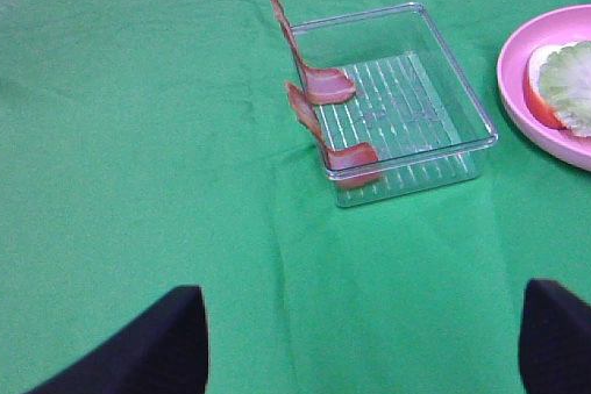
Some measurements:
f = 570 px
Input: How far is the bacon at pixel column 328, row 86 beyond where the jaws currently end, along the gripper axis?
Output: The bacon at pixel column 328, row 86 is 431 millimeters ahead.
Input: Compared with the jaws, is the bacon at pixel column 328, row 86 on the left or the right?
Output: From what I can see, left.
